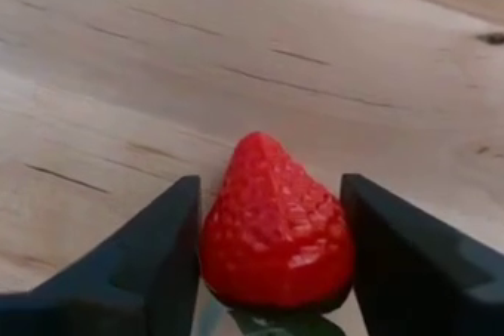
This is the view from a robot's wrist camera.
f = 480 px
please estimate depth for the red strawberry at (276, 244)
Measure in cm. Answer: 8.6 cm
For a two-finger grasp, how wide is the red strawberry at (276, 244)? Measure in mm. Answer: 27 mm
